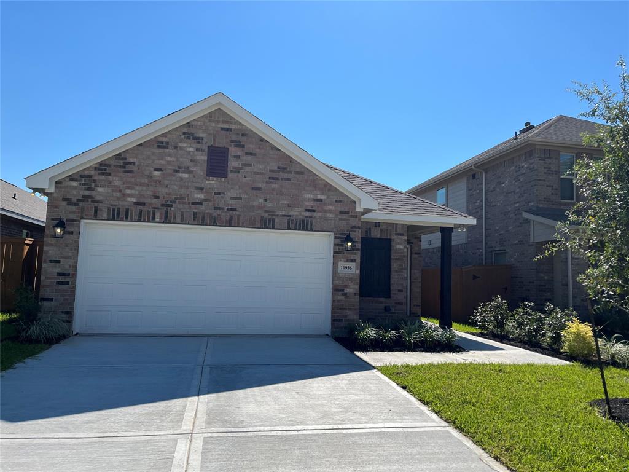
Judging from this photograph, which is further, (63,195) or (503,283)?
(503,283)

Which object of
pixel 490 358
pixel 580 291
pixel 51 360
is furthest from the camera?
pixel 580 291

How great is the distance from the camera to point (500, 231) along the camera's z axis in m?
16.1

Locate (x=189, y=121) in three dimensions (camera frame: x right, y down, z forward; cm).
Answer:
(-270, -246, 1013)

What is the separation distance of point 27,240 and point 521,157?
15167mm

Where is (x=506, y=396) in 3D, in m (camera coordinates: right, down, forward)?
(2.47, 2.06, 6.03)

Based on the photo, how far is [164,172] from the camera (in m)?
9.92

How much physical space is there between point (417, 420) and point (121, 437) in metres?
3.04

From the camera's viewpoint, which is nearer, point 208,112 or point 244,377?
point 244,377

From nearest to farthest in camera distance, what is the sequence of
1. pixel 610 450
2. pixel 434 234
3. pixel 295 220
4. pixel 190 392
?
pixel 610 450, pixel 190 392, pixel 295 220, pixel 434 234

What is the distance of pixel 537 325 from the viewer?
1087 centimetres

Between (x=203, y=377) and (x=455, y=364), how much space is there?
4222 millimetres

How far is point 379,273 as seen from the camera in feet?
39.0

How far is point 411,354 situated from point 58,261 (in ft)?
23.8

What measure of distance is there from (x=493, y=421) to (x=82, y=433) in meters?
4.19

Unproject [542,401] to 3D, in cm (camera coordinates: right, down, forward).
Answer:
(285, 206, 586)

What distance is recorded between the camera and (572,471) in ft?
12.9

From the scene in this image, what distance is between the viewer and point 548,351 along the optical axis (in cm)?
995

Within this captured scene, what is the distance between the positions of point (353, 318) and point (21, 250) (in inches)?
372

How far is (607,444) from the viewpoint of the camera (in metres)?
4.52

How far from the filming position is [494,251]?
54.5 feet

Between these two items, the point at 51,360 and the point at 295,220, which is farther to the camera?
the point at 295,220

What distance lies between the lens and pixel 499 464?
4.09 metres
